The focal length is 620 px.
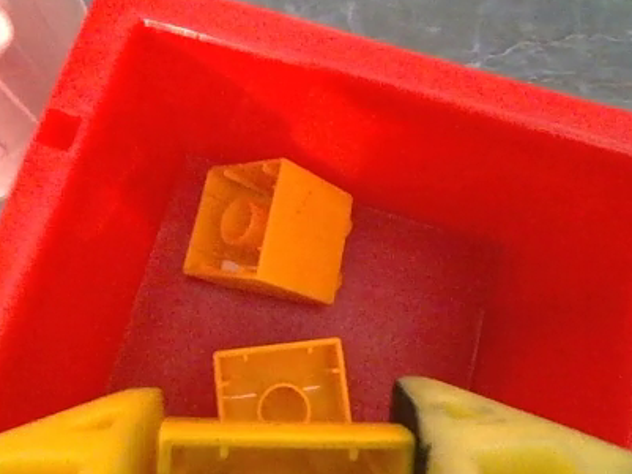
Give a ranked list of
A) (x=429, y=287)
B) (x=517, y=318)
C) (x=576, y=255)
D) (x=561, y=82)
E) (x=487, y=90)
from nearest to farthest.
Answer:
(x=487, y=90)
(x=576, y=255)
(x=517, y=318)
(x=429, y=287)
(x=561, y=82)

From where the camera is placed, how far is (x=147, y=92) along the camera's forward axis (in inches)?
5.04

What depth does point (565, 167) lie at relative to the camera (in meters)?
0.125

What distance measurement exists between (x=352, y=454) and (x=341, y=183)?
99mm

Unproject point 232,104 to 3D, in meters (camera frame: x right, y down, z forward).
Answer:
(-0.019, -0.029, 0.135)

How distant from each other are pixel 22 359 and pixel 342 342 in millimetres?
92

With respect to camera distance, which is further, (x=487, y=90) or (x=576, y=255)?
(x=576, y=255)

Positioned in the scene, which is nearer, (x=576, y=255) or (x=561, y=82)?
(x=576, y=255)

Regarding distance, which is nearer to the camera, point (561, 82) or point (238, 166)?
point (238, 166)

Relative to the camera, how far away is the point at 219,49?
11.4 cm

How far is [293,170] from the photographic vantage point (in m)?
0.156

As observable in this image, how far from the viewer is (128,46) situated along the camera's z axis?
0.364 feet

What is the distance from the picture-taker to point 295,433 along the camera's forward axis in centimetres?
7.9

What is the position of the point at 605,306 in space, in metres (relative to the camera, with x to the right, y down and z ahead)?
(0.055, 0.013, 0.122)

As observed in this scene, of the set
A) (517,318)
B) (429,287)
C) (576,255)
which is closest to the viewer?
(576,255)

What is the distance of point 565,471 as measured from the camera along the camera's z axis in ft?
0.242

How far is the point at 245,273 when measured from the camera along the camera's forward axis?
0.159 metres

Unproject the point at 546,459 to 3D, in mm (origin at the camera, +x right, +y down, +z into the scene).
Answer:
(26, 25, 74)

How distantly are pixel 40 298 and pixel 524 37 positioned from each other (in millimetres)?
173

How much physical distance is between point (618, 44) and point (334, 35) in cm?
13.9

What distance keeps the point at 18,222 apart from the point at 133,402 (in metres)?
0.040

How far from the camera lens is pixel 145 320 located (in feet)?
0.570
